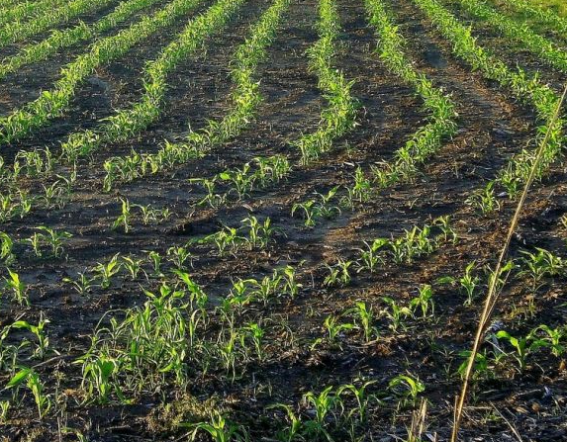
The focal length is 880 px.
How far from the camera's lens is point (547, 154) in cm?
768

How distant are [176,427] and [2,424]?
30.2 inches

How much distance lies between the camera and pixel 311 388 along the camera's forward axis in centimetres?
426

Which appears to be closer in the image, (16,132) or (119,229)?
(119,229)

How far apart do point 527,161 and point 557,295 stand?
2690mm

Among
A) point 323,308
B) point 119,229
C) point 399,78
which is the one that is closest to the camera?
point 323,308

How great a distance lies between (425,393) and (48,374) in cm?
184

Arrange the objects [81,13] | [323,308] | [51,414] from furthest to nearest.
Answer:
[81,13], [323,308], [51,414]

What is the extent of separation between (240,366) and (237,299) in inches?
17.5

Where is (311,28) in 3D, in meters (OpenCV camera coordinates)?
(0.46, -3.21, 14.67)

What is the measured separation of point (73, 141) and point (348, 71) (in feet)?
15.2

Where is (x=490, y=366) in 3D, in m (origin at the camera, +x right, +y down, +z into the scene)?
(1.04, 0.73, 4.40)

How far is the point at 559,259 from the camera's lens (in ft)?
17.9

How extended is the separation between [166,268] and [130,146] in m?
2.95

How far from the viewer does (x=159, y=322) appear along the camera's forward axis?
14.6ft

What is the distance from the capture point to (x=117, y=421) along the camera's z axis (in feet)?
13.0

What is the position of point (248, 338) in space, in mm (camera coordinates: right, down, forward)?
(-184, 627, 4699)

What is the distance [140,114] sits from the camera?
29.8 ft

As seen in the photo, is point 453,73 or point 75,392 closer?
point 75,392

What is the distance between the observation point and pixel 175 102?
1009cm

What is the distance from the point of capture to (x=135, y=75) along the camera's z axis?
1142 cm

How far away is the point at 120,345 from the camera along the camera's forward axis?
4.63 metres

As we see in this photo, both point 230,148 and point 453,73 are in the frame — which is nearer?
point 230,148
